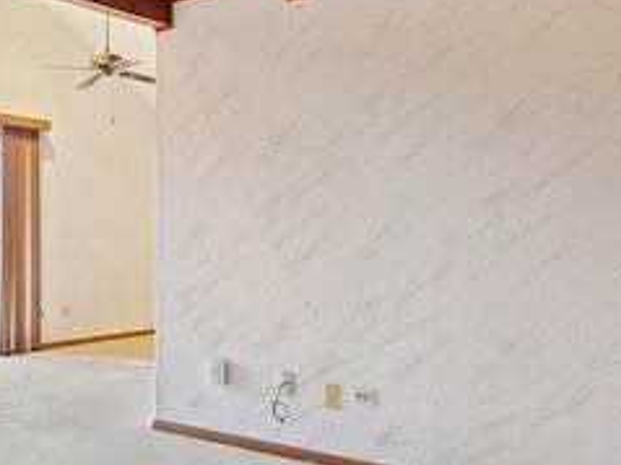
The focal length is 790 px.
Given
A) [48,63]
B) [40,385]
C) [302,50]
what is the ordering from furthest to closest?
[48,63] > [40,385] > [302,50]

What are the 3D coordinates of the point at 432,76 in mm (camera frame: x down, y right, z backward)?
(-718, 535, -3799)

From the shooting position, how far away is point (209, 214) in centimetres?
449

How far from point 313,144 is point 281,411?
1.42 metres

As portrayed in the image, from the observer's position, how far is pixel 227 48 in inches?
175

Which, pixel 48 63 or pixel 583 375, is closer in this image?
pixel 583 375

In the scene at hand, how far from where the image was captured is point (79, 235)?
810 centimetres

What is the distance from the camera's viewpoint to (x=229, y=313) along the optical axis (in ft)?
14.5

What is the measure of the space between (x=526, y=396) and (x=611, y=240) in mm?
744

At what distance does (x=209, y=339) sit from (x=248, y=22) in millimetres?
1788

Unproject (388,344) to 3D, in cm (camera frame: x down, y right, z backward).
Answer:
(54, 35, -391)

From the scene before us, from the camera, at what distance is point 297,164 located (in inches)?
165

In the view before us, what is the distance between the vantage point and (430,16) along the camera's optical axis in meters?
3.81

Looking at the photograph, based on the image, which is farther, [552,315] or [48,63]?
[48,63]

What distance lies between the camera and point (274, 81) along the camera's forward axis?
427cm

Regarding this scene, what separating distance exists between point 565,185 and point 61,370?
4.54 m

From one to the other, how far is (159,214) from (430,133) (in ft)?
5.59

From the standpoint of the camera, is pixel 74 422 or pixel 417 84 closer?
pixel 417 84

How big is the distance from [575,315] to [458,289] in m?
0.50

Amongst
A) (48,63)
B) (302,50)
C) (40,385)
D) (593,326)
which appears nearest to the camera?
(593,326)

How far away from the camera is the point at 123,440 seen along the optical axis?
4370mm

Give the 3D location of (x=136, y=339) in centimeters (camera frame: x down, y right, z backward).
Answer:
(118, -195, -857)

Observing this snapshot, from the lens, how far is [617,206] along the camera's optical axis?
11.1 ft
